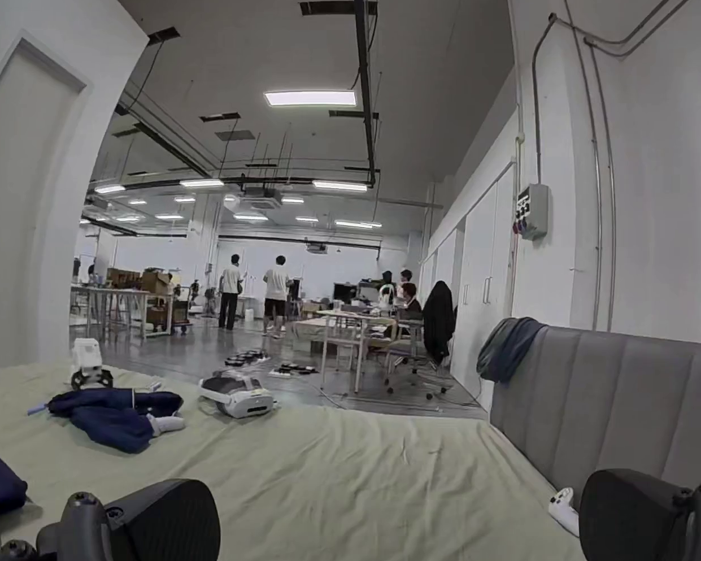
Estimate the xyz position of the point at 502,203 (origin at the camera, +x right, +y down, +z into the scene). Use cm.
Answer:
(150.3, -81.5, 295.6)

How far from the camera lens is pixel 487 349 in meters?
0.990

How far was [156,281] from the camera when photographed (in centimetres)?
473.7

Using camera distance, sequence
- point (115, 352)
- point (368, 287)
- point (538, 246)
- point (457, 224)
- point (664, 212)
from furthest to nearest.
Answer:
point (368, 287) → point (457, 224) → point (115, 352) → point (538, 246) → point (664, 212)

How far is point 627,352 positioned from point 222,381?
112.2cm

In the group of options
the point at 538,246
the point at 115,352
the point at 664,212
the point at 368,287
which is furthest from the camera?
the point at 368,287

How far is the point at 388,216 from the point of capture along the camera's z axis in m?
6.568

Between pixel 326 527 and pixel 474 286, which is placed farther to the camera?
pixel 474 286

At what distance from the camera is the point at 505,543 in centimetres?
36.6

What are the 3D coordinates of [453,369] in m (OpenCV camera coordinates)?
(1.426, 1.231, 4.196)

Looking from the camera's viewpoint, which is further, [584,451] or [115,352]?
[115,352]

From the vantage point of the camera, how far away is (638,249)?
1500mm

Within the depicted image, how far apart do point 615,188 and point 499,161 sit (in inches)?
68.94

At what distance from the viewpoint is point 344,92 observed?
362.2cm

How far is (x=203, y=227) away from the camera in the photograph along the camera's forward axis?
6.861 meters

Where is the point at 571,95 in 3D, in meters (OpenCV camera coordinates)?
(1.470, -1.375, 1.670)

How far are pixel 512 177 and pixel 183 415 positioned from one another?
10.202ft

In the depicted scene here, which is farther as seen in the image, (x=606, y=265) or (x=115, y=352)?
(x=115, y=352)

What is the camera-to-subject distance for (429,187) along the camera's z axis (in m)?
6.745

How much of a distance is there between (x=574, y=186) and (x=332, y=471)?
201.5cm

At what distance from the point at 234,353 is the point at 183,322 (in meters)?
2.072

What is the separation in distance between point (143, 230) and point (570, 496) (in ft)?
28.727

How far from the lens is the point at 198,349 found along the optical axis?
433.8cm
